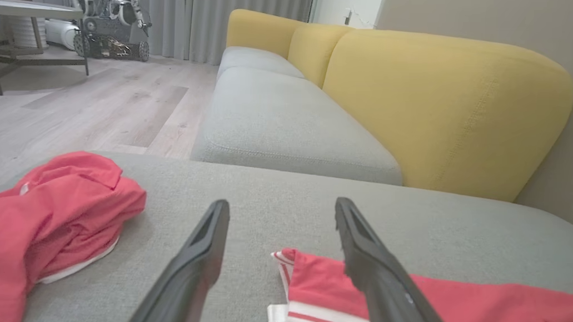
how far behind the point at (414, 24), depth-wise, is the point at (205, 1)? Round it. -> 1.8 meters more distance.
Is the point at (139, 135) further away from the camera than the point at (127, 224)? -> Yes
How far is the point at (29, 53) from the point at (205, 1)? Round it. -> I get 1.8 meters.
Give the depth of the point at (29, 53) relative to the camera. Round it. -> The depth is 2.3 meters.
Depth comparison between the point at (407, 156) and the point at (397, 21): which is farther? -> The point at (397, 21), by depth.
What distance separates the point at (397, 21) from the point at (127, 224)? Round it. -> It comes to 1.7 meters.
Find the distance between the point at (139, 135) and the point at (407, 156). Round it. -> approx 1.2 meters
